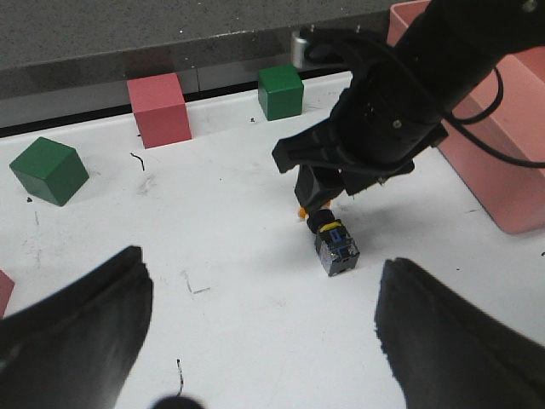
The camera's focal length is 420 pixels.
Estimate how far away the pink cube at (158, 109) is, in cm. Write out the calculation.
True size ≈ 8.2 cm
Edge pixels: (152, 76), (166, 144)
Size in pixels = √((166 - 152)² + (144 - 76)²) = 69 px
Distance from the camera = focal length · true size / size in pixels = 420 · 8.2 / 69 = 49.9 cm
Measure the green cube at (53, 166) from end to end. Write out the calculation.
True size ≈ 7.0 cm
Edge pixels: (28, 192), (72, 148)
Size in pixels = √((72 - 28)² + (192 - 148)²) = 62 px
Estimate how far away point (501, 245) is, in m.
0.438
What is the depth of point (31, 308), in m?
0.076
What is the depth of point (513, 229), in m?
0.438
